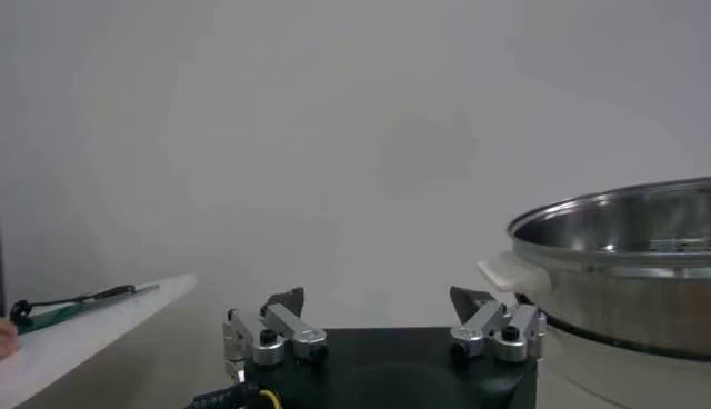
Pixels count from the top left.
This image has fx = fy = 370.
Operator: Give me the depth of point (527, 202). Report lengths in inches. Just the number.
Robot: 25.4
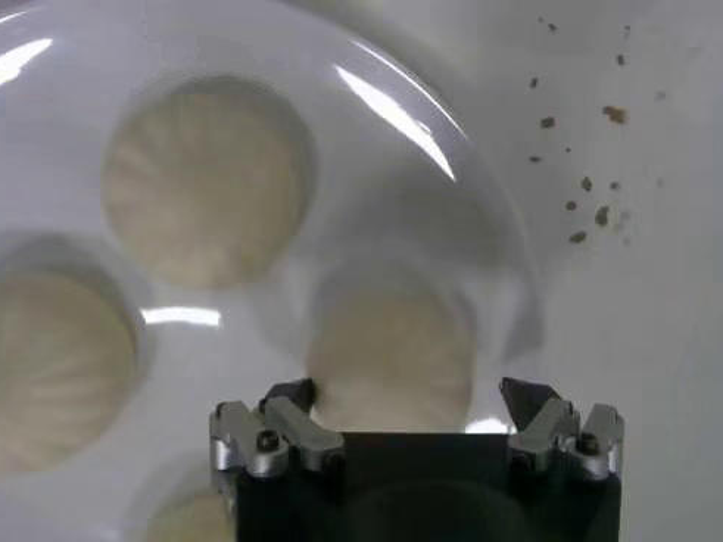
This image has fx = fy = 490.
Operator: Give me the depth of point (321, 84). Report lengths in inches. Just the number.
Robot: 8.7
